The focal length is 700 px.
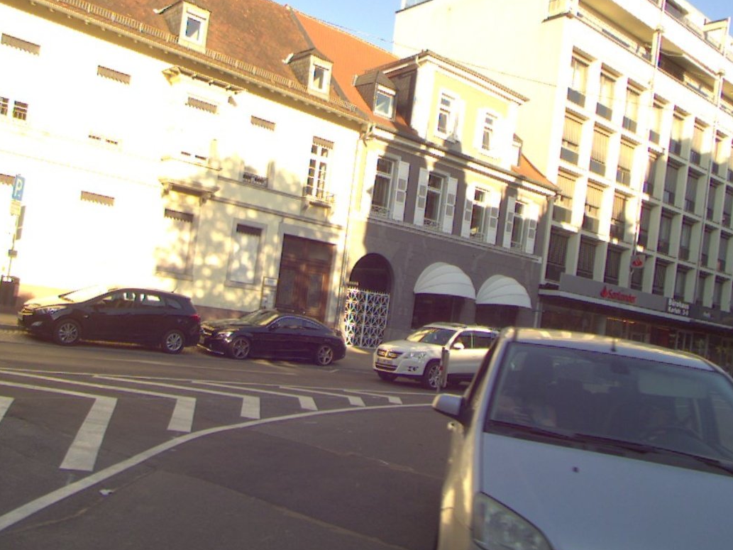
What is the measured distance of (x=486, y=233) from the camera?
32.2 meters

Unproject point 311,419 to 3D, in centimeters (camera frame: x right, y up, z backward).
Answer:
(-81, -200, -1002)

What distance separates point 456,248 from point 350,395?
59.5 feet

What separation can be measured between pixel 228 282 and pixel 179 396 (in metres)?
13.5

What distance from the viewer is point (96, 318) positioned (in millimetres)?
15687

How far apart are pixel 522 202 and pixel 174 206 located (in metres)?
18.2

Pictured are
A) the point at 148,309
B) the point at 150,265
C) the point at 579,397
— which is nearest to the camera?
the point at 579,397

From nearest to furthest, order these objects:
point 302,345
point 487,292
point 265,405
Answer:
1. point 265,405
2. point 302,345
3. point 487,292

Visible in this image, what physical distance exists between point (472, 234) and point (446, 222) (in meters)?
1.87

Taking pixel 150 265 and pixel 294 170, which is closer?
pixel 150 265

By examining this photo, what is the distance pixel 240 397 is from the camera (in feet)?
35.8

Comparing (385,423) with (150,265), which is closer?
(385,423)

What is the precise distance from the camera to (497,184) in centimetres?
3244

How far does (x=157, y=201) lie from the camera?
2140 centimetres

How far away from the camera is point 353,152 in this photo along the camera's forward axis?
26.7 metres

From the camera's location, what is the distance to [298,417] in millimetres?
10030

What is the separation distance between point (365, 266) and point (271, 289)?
6.33m

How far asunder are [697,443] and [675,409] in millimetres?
600

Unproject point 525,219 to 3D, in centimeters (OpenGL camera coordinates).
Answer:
(747, 251, -3425)

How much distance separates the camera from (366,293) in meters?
27.8

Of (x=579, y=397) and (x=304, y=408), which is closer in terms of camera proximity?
(x=579, y=397)

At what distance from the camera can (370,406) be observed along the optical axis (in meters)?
12.4

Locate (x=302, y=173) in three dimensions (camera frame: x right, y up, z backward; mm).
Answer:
(-2322, 3494, -25154)
